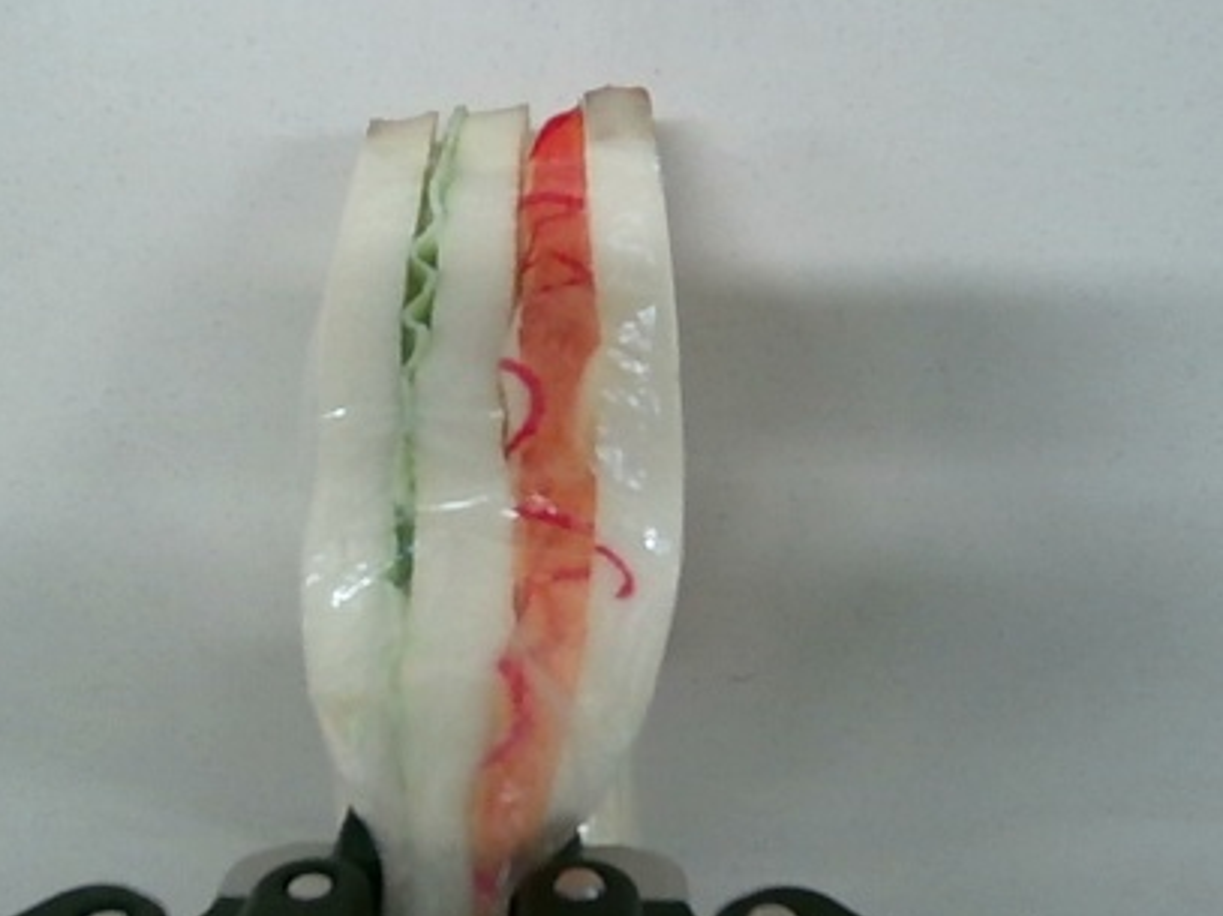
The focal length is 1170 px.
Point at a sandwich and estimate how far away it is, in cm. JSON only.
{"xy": [500, 542], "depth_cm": 12.9}
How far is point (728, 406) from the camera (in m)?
0.229
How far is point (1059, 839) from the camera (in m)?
0.255
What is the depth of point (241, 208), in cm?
22.0
